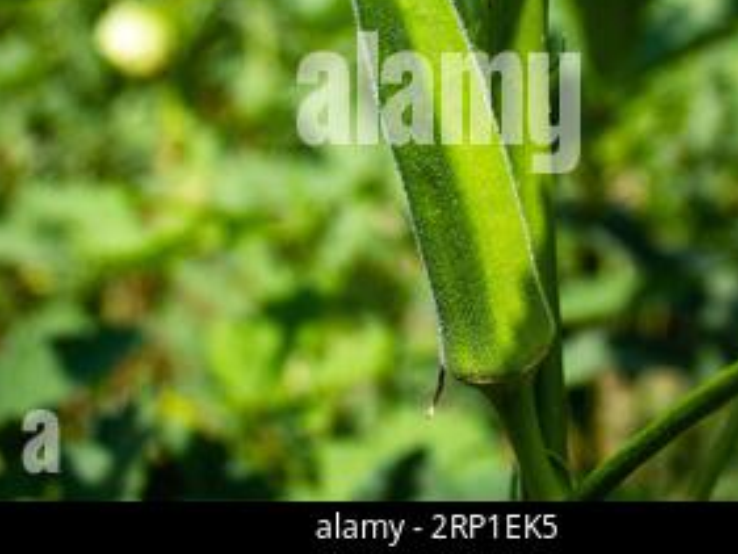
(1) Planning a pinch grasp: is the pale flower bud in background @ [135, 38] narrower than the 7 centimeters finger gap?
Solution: Yes.
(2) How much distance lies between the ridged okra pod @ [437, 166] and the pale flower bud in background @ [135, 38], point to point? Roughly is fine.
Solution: 62 centimeters.
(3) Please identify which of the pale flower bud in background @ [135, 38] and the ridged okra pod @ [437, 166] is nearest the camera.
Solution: The ridged okra pod.
